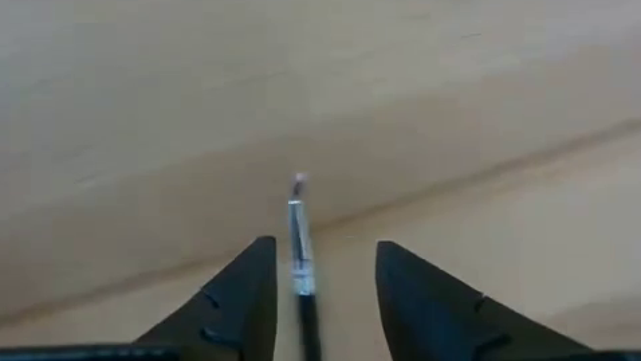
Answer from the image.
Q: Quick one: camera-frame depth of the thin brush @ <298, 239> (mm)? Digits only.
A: 132
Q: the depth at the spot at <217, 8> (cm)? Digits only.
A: 12.0
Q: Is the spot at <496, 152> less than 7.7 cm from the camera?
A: no
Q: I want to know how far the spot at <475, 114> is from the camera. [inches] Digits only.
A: 5.3
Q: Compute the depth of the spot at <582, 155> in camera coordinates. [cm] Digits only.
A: 14.1
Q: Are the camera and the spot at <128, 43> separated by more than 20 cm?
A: no
